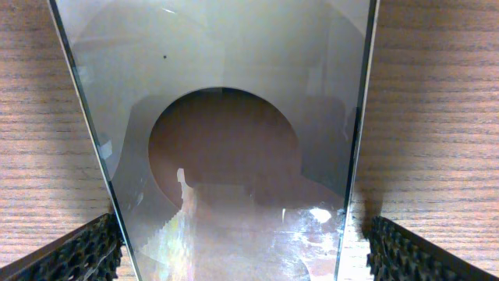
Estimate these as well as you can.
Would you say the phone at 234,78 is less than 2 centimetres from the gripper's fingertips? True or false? False
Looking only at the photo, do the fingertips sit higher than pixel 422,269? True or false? True
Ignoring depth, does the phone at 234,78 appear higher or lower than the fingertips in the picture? Higher
